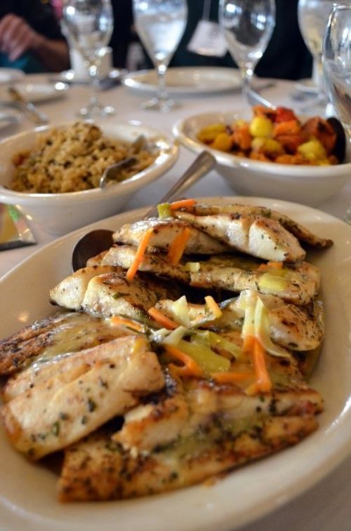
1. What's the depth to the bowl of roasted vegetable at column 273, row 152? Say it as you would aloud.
eighty-four centimetres
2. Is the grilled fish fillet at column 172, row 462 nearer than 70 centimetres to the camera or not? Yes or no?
yes
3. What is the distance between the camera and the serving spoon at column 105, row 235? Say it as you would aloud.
seventy centimetres
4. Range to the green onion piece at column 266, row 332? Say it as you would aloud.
fifty-four centimetres
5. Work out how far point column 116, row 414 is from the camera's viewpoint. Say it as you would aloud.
fifty centimetres
